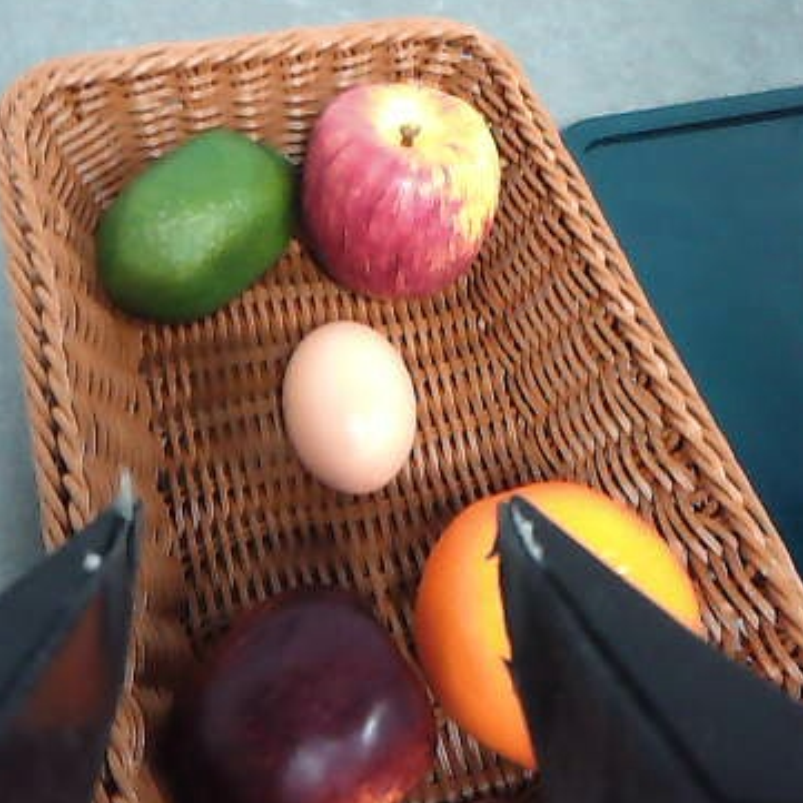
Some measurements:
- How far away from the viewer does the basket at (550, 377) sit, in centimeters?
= 35.3
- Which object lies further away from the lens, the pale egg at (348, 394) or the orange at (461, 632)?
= pale egg
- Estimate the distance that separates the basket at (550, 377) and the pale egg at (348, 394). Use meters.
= 0.079
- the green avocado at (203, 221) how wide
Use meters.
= 0.052
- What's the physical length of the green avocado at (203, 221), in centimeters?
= 7.8
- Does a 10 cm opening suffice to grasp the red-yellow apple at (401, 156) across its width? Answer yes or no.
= Yes
